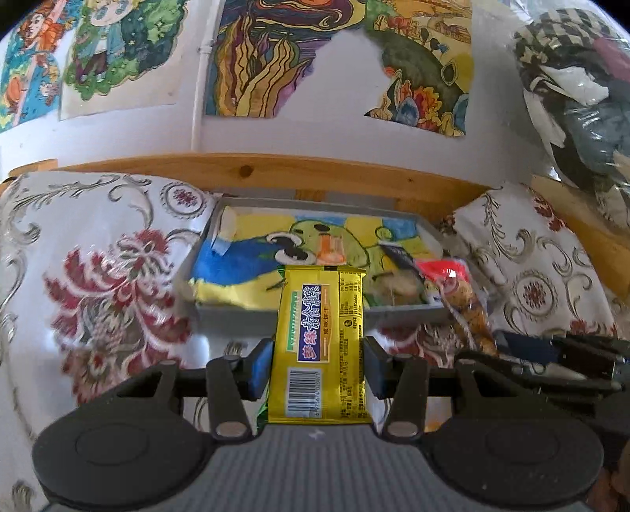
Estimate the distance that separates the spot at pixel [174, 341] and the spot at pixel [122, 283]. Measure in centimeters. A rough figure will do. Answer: ~8 cm
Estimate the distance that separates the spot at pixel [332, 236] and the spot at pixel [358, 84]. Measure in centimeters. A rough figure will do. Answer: ~30 cm
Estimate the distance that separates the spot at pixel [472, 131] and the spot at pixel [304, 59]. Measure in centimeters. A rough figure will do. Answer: ~39 cm
